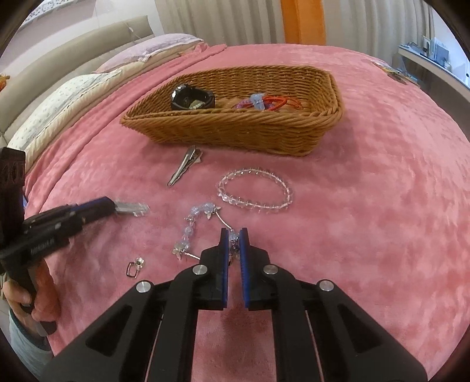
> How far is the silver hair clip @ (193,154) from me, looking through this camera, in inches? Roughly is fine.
The silver hair clip @ (193,154) sits about 8 inches away.
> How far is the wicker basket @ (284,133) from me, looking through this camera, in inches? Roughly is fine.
The wicker basket @ (284,133) sits about 6 inches away.
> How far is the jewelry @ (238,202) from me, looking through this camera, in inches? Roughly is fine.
The jewelry @ (238,202) sits about 6 inches away.
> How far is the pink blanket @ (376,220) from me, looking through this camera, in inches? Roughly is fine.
The pink blanket @ (376,220) sits about 5 inches away.
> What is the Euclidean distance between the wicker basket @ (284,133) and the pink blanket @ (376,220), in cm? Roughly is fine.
The distance is about 11 centimeters.
